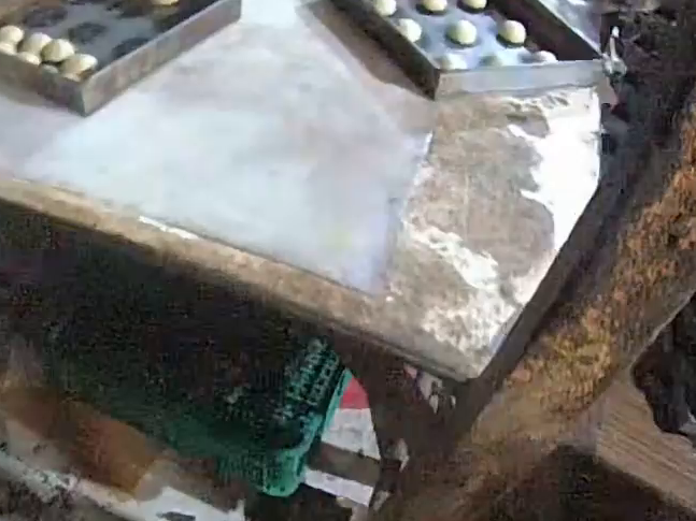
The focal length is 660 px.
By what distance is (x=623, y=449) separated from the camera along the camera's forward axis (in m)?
1.748

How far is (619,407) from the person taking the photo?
1.800 meters

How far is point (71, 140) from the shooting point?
2.968ft

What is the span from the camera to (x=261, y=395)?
4.586 feet

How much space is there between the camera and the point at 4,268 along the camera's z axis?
1569 millimetres

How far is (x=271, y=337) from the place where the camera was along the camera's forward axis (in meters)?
1.400

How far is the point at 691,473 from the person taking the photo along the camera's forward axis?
1776 millimetres

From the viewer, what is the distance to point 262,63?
109.6 cm

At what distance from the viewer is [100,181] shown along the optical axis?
85.4 centimetres
